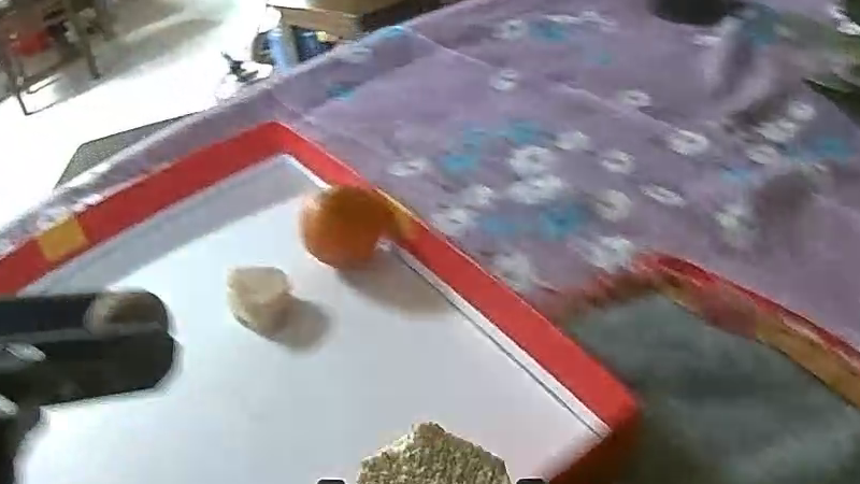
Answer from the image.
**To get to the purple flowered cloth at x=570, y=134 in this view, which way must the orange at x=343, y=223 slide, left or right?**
Right

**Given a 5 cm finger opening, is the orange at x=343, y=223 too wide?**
No

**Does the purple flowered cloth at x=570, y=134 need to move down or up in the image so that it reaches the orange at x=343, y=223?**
Down

